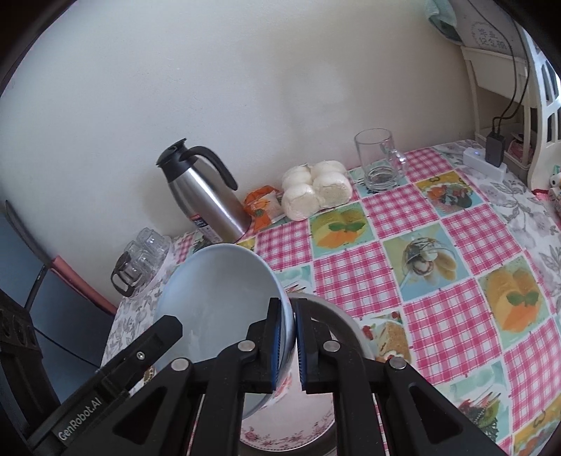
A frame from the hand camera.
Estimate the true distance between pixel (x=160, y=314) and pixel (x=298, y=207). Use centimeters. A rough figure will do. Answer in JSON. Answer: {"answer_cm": 35}
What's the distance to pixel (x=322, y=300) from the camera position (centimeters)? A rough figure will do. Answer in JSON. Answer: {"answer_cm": 26}
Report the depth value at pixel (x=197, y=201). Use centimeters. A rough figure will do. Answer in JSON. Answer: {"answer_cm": 44}
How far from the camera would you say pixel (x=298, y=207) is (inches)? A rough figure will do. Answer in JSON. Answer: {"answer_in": 17}
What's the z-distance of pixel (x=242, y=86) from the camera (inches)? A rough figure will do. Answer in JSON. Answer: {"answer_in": 16}
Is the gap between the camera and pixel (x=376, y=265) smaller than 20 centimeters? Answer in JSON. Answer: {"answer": false}
